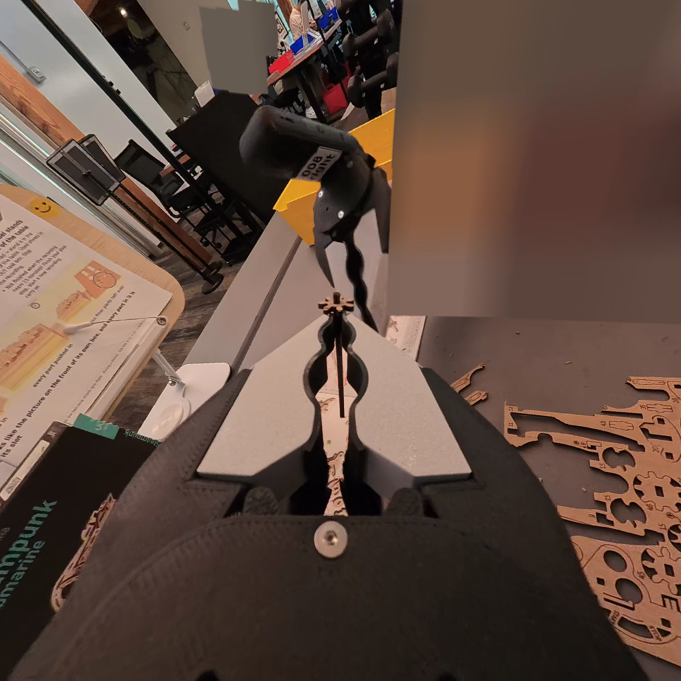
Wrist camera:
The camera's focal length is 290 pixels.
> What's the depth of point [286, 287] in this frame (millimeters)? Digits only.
554
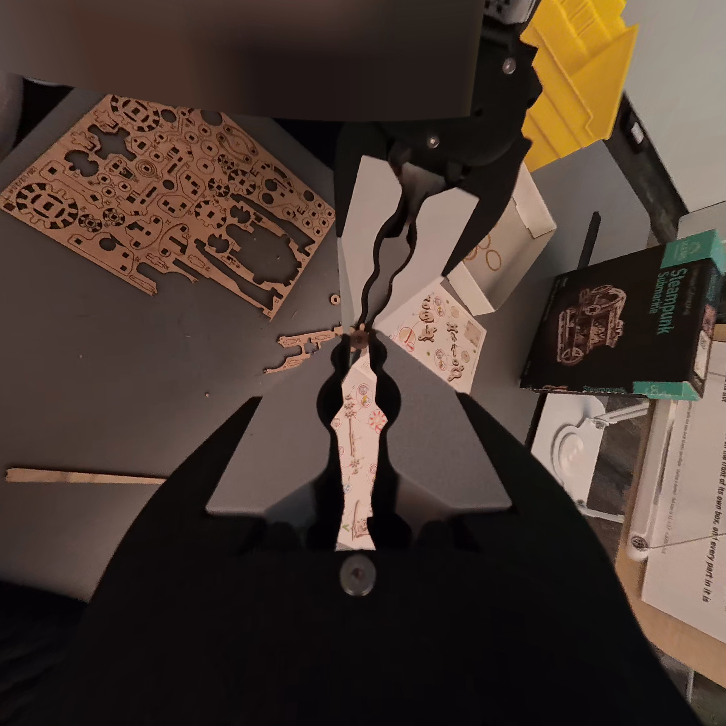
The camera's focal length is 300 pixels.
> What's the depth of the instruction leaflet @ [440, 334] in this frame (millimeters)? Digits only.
354
